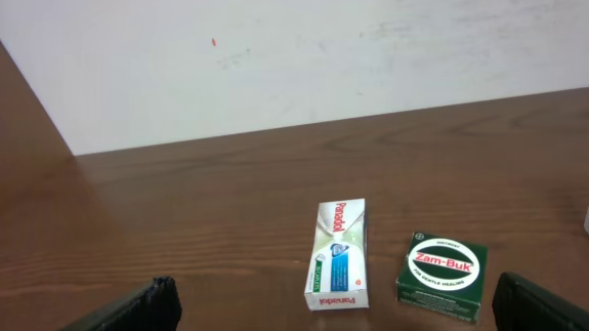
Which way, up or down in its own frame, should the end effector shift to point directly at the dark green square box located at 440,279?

To aim directly at the dark green square box located at 440,279, the end effector must shift, in its own frame, down.

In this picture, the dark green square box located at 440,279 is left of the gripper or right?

Right, I think.

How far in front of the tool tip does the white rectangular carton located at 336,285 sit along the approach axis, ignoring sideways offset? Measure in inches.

The white rectangular carton located at 336,285 is 5.2 inches ahead.

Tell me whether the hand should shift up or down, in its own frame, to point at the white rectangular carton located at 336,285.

In the gripper frame, the vertical direction toward the white rectangular carton located at 336,285 is down.

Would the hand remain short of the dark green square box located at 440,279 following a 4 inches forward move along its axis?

yes

